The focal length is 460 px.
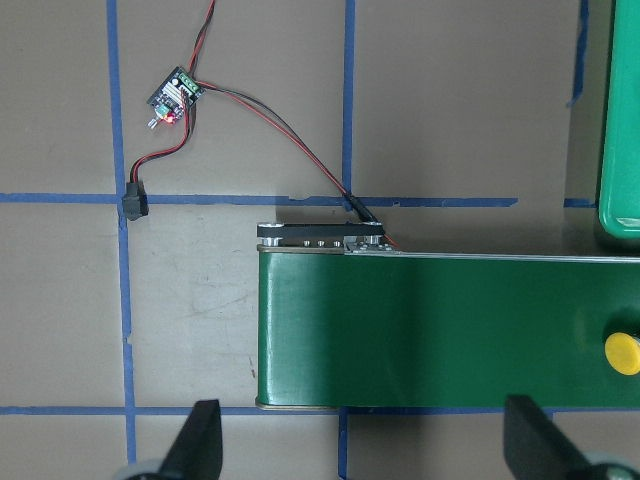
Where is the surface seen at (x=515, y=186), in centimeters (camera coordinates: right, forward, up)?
(20.8, 50.0, 6.0)

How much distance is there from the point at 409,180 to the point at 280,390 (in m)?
0.252

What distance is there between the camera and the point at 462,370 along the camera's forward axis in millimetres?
446

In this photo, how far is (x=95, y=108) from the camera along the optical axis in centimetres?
47.5

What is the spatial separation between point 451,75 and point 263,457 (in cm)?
46.8

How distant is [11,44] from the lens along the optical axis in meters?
0.465

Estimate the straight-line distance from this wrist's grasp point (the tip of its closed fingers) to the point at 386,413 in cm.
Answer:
39.8

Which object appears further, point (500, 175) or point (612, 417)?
point (612, 417)

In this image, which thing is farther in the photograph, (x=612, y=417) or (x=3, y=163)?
(x=612, y=417)

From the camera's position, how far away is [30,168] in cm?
48.1

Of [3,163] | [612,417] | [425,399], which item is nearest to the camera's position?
[425,399]

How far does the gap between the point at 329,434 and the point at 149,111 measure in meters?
0.403

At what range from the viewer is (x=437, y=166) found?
0.494 metres

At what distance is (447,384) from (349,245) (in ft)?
0.538

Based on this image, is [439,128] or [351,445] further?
[351,445]

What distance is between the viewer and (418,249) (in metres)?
0.505

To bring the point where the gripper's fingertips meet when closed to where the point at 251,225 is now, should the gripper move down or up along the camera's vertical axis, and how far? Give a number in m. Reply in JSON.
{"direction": "up", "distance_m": 0.075}

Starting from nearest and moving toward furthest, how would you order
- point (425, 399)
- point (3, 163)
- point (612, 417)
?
1. point (425, 399)
2. point (3, 163)
3. point (612, 417)

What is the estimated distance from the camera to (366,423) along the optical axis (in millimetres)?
529

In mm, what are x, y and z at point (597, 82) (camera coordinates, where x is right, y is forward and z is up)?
(290, 488, 169)

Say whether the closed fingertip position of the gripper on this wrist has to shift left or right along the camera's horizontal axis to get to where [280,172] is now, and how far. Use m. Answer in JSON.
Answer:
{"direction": "left", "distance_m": 0.057}

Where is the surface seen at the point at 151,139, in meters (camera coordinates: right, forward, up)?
(-0.178, 0.481, 0.106)

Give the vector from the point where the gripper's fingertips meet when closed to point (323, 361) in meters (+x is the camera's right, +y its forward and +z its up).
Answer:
(-0.012, 0.280, -0.056)

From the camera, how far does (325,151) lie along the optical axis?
488mm

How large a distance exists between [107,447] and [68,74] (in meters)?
0.407

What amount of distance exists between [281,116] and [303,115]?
0.90 inches

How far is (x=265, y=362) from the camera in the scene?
440 mm
